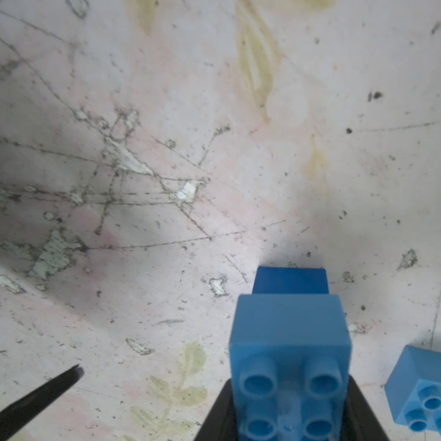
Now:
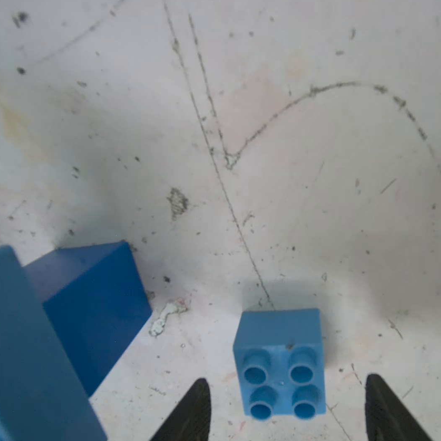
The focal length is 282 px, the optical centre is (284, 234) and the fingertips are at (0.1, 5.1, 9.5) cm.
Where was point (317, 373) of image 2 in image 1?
out of view
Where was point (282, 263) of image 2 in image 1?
out of view
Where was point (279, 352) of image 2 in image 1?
out of view
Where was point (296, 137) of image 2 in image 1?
out of view
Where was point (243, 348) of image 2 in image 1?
[428, 382]
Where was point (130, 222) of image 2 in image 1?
[362, 262]
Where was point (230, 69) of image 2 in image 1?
out of view
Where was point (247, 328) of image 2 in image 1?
[420, 362]
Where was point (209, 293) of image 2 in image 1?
[389, 326]
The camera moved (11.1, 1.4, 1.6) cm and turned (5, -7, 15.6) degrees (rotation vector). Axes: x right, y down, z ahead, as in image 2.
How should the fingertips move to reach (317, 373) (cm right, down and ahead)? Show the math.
In image 1: out of view, so can't triangulate
Depth ≈ 10.0 cm
Right of the camera ≈ 1.2 cm
Down from the camera ≈ 4.6 cm
Offset = (right, down, depth) − fingertips = (1.2, 4.6, 10.0) − (0.1, 5.1, 9.5) = (1.1, -0.5, 0.5) cm
Would closing now pinch that exact spot? maybe
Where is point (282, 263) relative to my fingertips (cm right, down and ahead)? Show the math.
In image 1: out of view, so can't triangulate
Depth ≈ 10.8 cm
Right of the camera = (x − centre x) × depth ÷ focal length = (282 − 284) × 10.8 ÷ 282 = -0.1 cm
Down from the camera = (y − centre y) × depth ÷ focal length = (263 − 234) × 10.8 ÷ 282 = 1.1 cm
Offset = (right, down, depth) − fingertips = (-0.1, 1.1, 10.8) − (0.1, 5.1, 9.5) = (-0.2, -4.0, 1.3) cm
Would closing now pinch that exact spot? no
